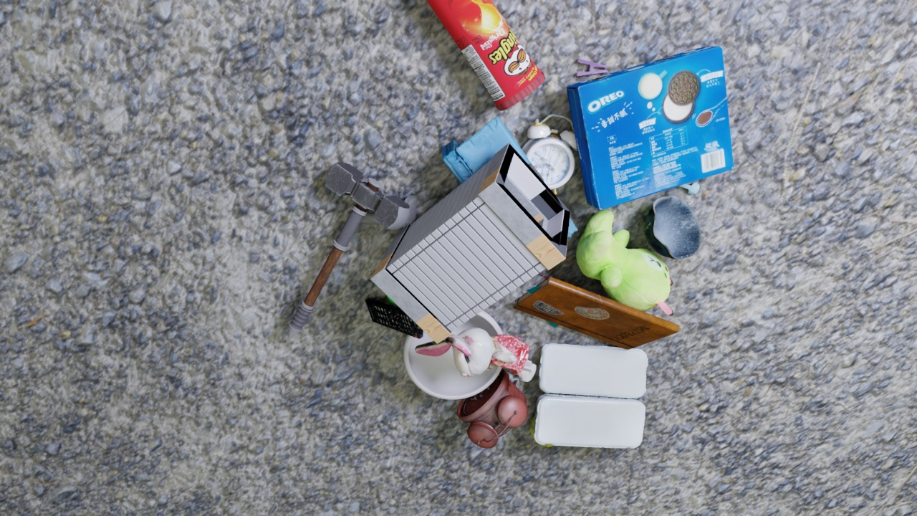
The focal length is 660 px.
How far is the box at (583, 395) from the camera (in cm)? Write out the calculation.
Edges: (536, 407), (645, 407)
Physical size across the view ≈ 19.9 cm
Size in pixels = 645 - 536 = 109 px
Distance from the camera = focal length · physical size / size in pixels = 660 · 19.9 / 109 = 120.5 cm
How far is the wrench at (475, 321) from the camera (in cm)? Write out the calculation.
Edges: (405, 362), (502, 329)
Physical size across the view ≈ 18.6 cm
Size in pixels = √((502 - 405)² + (362 - 329)²) = 102 px
Distance from the camera = focal length · physical size / size in pixels = 660 · 18.6 / 102 = 120.4 cm
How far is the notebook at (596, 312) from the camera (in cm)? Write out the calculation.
Edges: (514, 307), (679, 329)
Physical size across the view ≈ 28.4 cm
Size in pixels = √((679 - 514)² + (329 - 307)²) = 166 px
Distance from the camera = focal length · physical size / size in pixels = 660 · 28.4 / 166 = 112.9 cm
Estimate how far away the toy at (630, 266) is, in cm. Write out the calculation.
Edges: (584, 228), (672, 313)
Physical size across the view ≈ 20.3 cm
Size in pixels = √((672 - 584)² + (313 - 228)²) = 122 px
Distance from the camera = focal length · physical size / size in pixels = 660 · 20.3 / 122 = 109.8 cm
